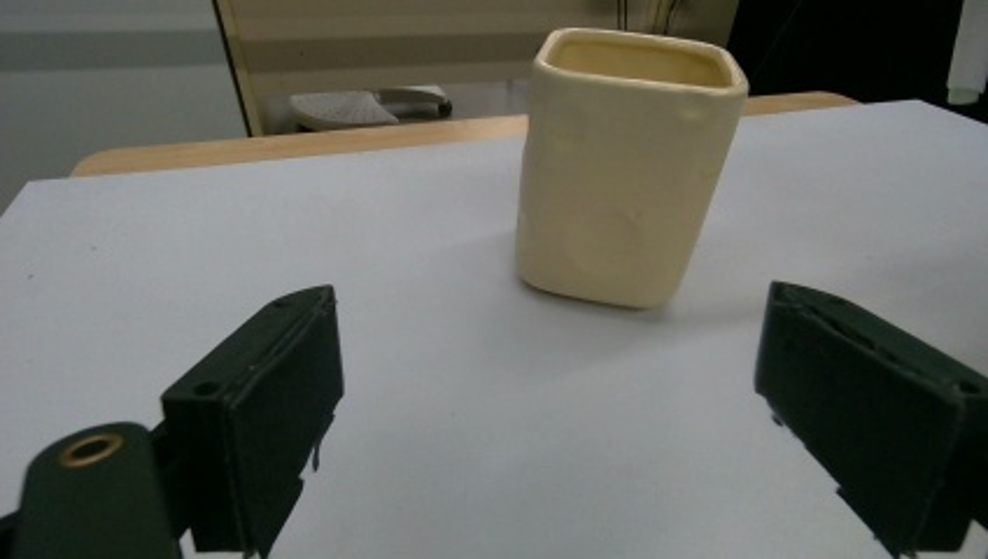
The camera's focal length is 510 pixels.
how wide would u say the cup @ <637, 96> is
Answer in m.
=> About 0.079 m.
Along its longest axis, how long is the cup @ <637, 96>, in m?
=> Probably 0.130 m.
